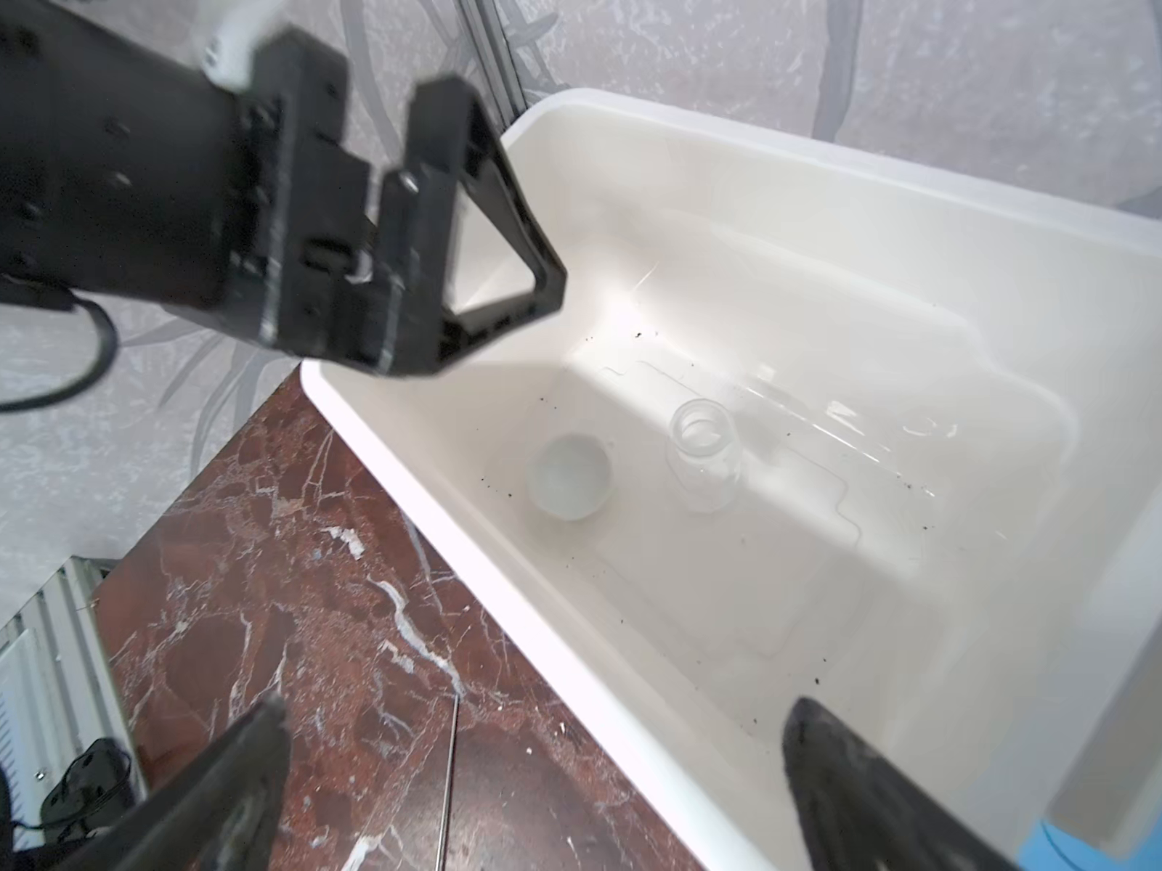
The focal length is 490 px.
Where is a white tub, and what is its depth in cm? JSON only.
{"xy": [967, 352], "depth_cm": 22.5}
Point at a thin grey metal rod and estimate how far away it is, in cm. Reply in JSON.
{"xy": [454, 697], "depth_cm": 34.4}
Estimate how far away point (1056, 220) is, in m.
0.171
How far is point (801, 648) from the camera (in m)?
0.285
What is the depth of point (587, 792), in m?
0.295
